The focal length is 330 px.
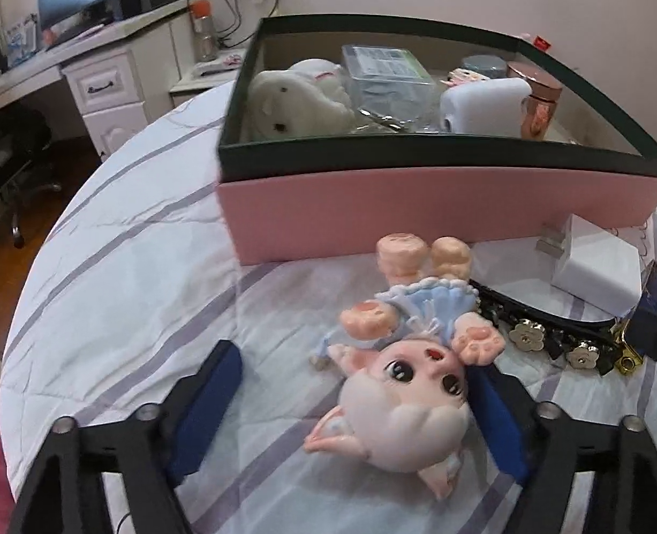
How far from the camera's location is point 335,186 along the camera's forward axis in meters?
0.114

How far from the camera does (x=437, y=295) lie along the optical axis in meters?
0.096

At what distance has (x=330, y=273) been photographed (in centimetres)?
13.9

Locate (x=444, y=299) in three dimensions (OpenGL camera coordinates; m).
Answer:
(0.035, -0.010, -0.096)

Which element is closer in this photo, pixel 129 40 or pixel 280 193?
pixel 280 193

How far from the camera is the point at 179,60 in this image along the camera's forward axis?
93.1cm

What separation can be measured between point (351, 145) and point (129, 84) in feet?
3.329

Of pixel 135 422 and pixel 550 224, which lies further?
pixel 550 224

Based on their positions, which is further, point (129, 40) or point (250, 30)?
point (250, 30)

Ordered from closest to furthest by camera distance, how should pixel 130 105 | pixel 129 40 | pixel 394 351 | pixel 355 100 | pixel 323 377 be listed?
pixel 394 351 → pixel 323 377 → pixel 355 100 → pixel 129 40 → pixel 130 105

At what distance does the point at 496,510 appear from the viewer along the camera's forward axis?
78mm

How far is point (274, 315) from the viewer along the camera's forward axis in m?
0.127

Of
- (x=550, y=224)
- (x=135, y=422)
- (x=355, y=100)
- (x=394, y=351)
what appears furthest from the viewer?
(x=355, y=100)

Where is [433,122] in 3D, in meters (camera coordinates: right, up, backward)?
(0.060, 0.083, -0.169)

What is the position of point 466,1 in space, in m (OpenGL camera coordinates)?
(0.512, 1.011, -0.872)

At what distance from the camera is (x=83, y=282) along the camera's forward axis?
13.1 cm

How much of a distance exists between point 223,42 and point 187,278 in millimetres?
1375

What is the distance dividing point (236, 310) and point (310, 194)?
5.4 centimetres

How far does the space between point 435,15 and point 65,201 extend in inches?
73.25

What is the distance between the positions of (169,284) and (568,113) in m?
0.334

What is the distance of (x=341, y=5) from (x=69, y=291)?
1.314 meters

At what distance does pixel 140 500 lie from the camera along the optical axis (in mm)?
44

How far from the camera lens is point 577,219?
137 mm
